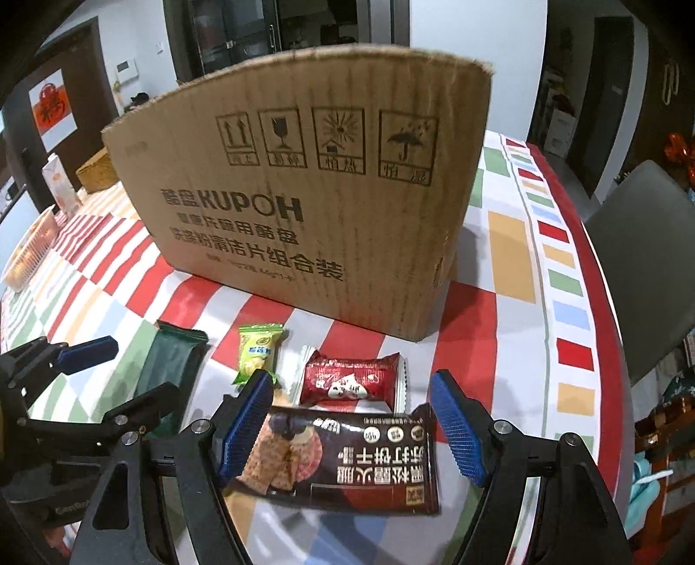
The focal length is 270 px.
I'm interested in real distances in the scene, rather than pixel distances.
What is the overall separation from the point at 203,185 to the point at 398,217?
97mm

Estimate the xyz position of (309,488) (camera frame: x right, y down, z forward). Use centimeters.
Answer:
(-2.1, 9.3, 10.7)

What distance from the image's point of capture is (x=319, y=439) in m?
0.122

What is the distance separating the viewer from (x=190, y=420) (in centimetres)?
14.0

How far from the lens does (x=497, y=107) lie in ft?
2.799

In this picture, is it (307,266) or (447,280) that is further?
(447,280)

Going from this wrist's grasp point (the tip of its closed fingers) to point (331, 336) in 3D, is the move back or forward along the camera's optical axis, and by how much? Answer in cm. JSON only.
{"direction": "forward", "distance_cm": 4.4}

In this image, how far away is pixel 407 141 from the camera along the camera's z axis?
6.8 centimetres

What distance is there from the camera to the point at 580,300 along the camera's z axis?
177mm

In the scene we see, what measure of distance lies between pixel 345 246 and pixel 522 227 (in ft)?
0.735

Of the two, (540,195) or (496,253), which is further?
(540,195)

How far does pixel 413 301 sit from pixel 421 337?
42mm

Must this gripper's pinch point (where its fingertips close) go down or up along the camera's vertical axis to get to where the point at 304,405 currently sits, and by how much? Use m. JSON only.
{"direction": "down", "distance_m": 0.025}

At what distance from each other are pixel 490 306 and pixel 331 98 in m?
0.173

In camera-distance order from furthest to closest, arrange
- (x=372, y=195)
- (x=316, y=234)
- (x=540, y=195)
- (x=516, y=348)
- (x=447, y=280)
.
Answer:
1. (x=540, y=195)
2. (x=447, y=280)
3. (x=516, y=348)
4. (x=316, y=234)
5. (x=372, y=195)

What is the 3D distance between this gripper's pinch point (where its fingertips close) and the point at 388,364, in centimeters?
2.5

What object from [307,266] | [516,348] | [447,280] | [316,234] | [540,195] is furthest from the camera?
[540,195]

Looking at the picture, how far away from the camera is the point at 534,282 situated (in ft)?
0.626

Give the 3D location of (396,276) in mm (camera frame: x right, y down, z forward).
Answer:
(20, -10, 119)

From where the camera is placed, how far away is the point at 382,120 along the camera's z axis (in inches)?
2.55

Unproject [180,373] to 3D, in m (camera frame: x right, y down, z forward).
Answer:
(-0.113, 0.049, 0.147)

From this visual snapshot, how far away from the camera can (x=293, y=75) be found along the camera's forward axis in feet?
0.194

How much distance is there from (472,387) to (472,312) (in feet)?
0.182

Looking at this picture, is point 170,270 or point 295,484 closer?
point 295,484

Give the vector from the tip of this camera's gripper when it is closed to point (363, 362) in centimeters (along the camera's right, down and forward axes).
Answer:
(0.6, -0.2, 1.6)

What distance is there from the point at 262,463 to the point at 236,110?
159mm

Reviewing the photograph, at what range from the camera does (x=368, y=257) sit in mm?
116
